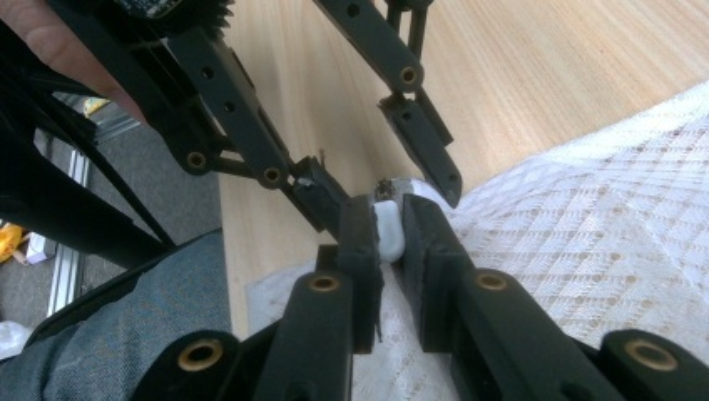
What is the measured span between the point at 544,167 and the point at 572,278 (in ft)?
0.146

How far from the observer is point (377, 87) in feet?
0.610

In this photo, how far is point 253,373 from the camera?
0.058 m

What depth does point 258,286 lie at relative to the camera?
0.155 m

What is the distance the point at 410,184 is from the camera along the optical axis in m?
0.116

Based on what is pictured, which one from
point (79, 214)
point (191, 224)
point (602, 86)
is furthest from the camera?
point (191, 224)

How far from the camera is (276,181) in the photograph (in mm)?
127

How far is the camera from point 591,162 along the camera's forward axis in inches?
5.51

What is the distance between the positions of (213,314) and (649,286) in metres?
0.195

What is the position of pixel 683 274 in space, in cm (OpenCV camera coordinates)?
(10.6, 2.4, 11.6)

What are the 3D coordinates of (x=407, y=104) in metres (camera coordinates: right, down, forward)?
(0.019, -0.034, 0.128)

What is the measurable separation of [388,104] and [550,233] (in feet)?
0.250

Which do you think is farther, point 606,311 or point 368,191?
point 368,191

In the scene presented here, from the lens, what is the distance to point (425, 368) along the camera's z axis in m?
0.105

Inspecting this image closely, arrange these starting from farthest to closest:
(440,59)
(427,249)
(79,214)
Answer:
(79,214)
(440,59)
(427,249)

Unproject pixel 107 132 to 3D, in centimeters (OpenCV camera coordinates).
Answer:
(-94.6, -26.0, 138.7)

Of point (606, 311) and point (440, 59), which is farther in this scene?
point (440, 59)

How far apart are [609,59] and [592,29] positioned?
0.019 metres

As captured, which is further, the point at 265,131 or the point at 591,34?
the point at 591,34

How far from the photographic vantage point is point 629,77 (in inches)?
5.99

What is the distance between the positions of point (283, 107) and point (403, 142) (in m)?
0.088

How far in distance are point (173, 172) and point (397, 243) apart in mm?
1266

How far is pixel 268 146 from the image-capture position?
121mm
